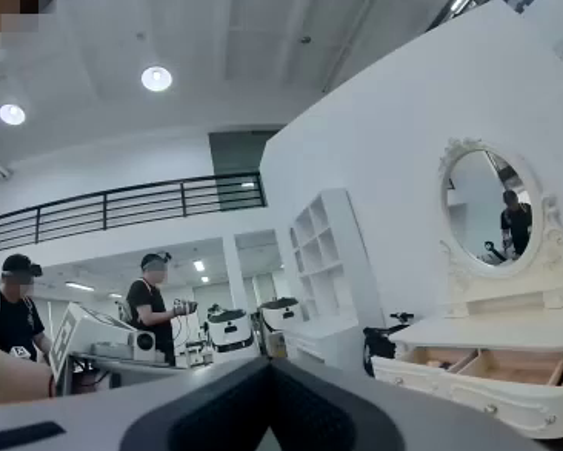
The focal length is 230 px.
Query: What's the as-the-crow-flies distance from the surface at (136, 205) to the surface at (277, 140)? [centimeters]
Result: 292.7 cm
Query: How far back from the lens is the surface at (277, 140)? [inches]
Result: 138.3 in
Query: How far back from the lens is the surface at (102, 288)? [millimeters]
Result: 4382 mm
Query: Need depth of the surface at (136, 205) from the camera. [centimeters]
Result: 404.2 cm
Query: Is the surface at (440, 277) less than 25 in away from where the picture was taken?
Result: No
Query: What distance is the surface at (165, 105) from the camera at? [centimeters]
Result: 455.4 cm
